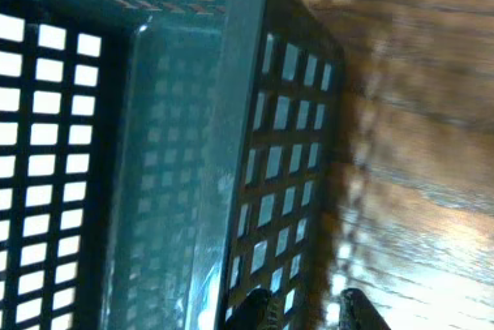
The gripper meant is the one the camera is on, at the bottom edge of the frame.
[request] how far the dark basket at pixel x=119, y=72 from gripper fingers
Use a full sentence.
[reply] From the end effector fingertips to the dark basket at pixel x=119, y=72 it is 150 millimeters.
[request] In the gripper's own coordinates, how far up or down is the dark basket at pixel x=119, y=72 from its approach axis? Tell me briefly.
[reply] Shift 30 millimeters up.
